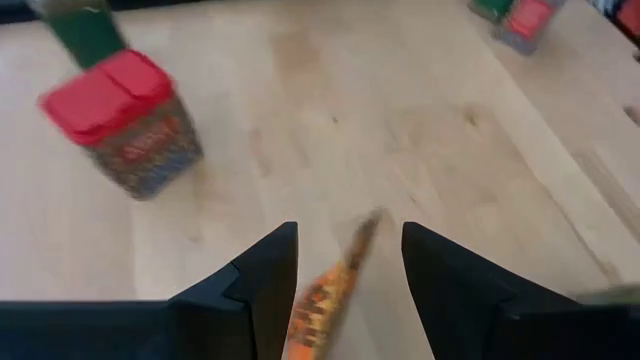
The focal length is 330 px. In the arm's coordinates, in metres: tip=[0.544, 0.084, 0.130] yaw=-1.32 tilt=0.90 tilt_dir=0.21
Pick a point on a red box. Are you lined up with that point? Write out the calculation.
Red box: at (126, 126)
Going straight down, the gripper lands at: (329, 309)
Offset right in the image ≈ -0.123 m
Offset up in the image ≈ 0.085 m
Image right, in the arm's axes = (cos(yaw), sin(yaw)) = (cos(-1.32), sin(-1.32)) = (0.248, -0.969)
Image up, in the arm's axes = (-sin(yaw), cos(yaw)) = (0.969, 0.248)
Move = offset right × image right + offset up × image up = -0.123 × (0.248, -0.969) + 0.085 × (0.969, 0.248) = (0.052, 0.140) m
Target = tip + move = (0.544, 0.084) + (0.052, 0.140) = (0.596, 0.224) m
Length of the move = √(0.052² + 0.140²) = 0.149 m
Lined up (within 0.02 m)? 0.149 ≥ 0.02, so no
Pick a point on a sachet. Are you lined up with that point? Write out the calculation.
Sachet: at (325, 294)
Going straight down, the gripper lands at: (329, 309)
Offset right in the image ≈ -0.003 m
Offset up in the image ≈ 0.010 m
Image right, in the arm's axes = (cos(yaw), sin(yaw)) = (cos(-1.32), sin(-1.32)) = (0.248, -0.969)
Image up, in the arm's axes = (-sin(yaw), cos(yaw)) = (0.969, 0.248)
Move = offset right × image right + offset up × image up = -0.003 × (0.248, -0.969) + 0.010 × (0.969, 0.248) = (0.009, 0.005) m
Target = tip + move = (0.544, 0.084) + (0.009, 0.005) = (0.553, 0.089) m
Length of the move = √(0.009² + 0.005²) = 0.010 m
Lined up (within 0.02 m)? 0.010 < 0.02, so yes
